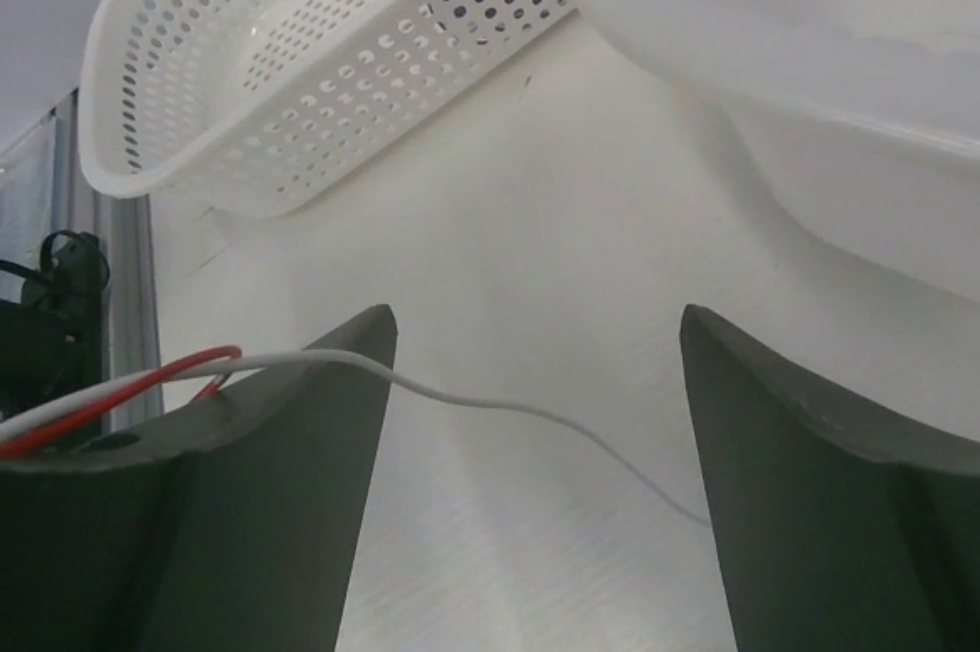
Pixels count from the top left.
<question>Which edge of the photo, left or right, is the white basket @ (266, 47) nearer to?</question>
<answer>Left.</answer>
<question>If one sentence says the white tub @ (868, 0) is not left of centre and another says the white tub @ (868, 0) is not right of centre, which sentence is wrong, the first or the second?</question>
<answer>The second.</answer>
